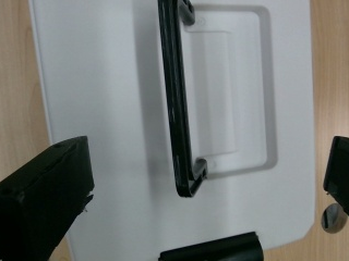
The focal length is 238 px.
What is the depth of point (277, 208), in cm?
17.0
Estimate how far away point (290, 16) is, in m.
0.16
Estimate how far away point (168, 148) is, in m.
0.15
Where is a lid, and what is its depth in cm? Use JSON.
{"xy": [99, 98], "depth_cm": 13.5}
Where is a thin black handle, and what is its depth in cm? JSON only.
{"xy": [178, 102], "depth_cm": 9.3}
